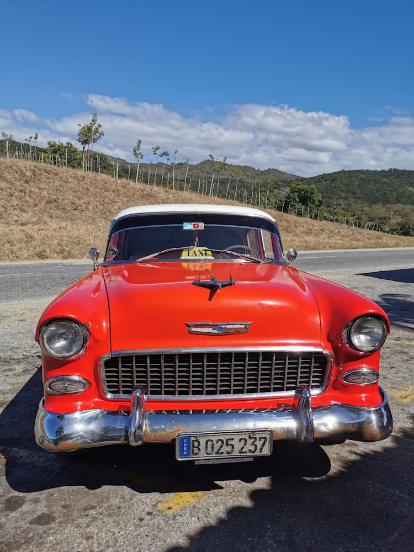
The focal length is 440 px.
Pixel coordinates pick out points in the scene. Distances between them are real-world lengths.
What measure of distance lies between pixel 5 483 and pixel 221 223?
8.00 ft

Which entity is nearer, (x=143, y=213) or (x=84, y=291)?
(x=84, y=291)

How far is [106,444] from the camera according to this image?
85.6 inches

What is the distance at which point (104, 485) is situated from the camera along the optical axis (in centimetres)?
246

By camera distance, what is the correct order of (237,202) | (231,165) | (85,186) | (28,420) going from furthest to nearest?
(231,165) → (237,202) → (85,186) → (28,420)

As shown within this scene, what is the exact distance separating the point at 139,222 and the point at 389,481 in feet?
8.65

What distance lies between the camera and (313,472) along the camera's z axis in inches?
103

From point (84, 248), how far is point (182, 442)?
16488 millimetres

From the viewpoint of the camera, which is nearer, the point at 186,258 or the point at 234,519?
the point at 234,519

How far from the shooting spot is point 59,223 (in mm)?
23328

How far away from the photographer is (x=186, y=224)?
372 centimetres

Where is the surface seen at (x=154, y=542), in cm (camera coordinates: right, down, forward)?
(-24, 122, 201)

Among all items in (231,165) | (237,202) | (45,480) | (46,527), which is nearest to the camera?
(46,527)

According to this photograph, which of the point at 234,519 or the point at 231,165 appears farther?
the point at 231,165

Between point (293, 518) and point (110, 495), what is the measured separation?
0.96 meters

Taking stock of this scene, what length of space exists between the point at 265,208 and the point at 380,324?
52.5 meters

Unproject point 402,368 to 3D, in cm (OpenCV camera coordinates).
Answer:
(200, 95, 450)

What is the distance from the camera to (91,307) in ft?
7.77

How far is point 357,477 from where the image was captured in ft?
8.43

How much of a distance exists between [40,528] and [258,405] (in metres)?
1.22

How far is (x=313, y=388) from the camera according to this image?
2.45 m

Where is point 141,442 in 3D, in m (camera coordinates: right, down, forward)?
(-0.32, 0.81, 2.13)

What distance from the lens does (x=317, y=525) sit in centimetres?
213
